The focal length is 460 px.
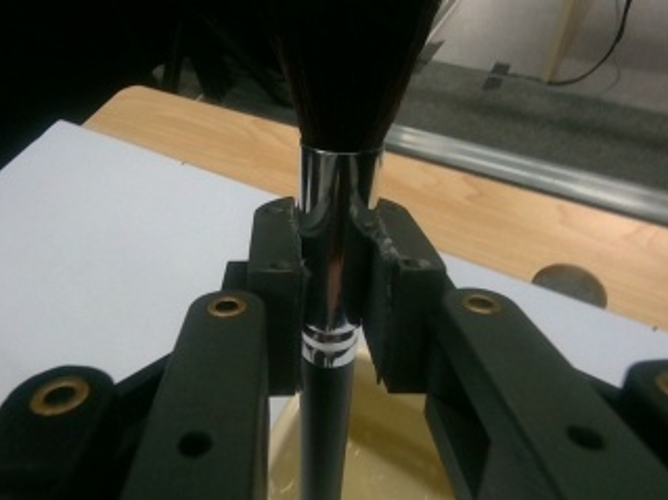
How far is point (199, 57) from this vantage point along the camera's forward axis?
5.062 feet

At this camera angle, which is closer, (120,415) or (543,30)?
(120,415)

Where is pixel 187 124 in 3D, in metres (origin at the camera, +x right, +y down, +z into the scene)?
(-0.171, -0.146, 0.516)

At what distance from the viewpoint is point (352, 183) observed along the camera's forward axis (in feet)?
0.292

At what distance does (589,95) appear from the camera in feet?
4.966

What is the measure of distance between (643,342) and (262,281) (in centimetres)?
30.6

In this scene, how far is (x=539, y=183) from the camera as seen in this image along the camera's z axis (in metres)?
1.340

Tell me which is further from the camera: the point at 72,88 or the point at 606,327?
the point at 72,88

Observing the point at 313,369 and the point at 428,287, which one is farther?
the point at 313,369

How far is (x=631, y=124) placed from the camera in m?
1.420

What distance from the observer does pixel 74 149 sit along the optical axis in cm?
47.8

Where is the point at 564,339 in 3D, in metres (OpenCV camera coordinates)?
(0.147, 0.058, 0.305)

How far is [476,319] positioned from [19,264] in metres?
0.447

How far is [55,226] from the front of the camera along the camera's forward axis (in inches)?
16.31

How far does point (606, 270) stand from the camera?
356 mm

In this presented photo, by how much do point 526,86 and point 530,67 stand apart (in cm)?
7.8

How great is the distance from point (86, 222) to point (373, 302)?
404 mm

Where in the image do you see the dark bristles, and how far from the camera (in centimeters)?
(350, 63), 7.3 centimeters
